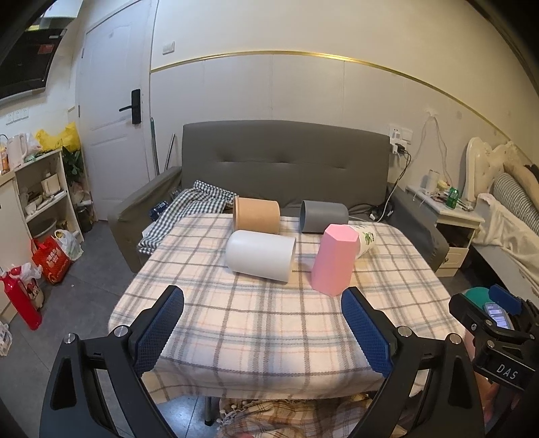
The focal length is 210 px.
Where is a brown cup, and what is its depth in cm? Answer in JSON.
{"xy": [256, 215], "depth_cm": 39.9}
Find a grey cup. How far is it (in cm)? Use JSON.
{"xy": [323, 215], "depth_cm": 42.4}
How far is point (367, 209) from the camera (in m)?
1.02
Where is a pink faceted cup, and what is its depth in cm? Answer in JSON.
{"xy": [334, 259], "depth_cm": 27.5}
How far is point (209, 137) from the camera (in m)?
1.02
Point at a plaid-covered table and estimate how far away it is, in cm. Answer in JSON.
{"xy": [269, 330], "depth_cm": 24.5}
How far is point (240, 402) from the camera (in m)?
0.31
